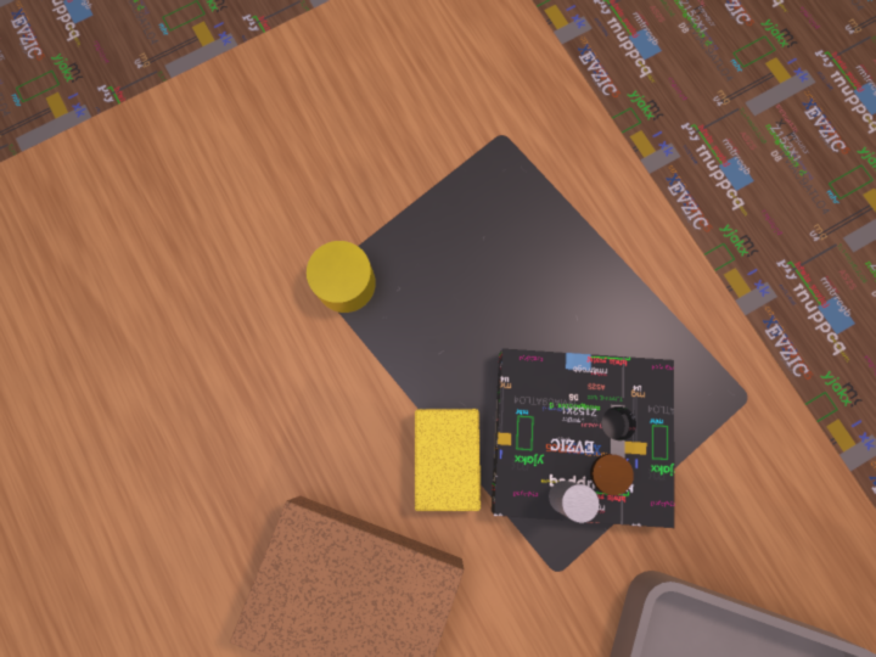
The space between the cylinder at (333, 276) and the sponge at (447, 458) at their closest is 4.5 inches.
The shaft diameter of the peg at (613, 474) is 1.3 inches.
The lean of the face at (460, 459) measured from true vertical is 90 degrees.
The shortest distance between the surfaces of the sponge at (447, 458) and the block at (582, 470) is 0.5 inches.
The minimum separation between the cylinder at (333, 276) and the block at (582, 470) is 5.3 inches.
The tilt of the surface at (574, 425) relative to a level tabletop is 0 degrees.
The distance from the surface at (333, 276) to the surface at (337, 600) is 10.8 inches.
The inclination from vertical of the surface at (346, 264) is 90 degrees.
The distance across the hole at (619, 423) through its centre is 1.2 inches.
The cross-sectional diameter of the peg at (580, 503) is 1.1 inches.
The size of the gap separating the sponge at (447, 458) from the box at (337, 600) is 1.1 inches.
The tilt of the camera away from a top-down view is 11 degrees.
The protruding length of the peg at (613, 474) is 0.5 inches.
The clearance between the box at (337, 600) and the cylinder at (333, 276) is 6.9 inches.
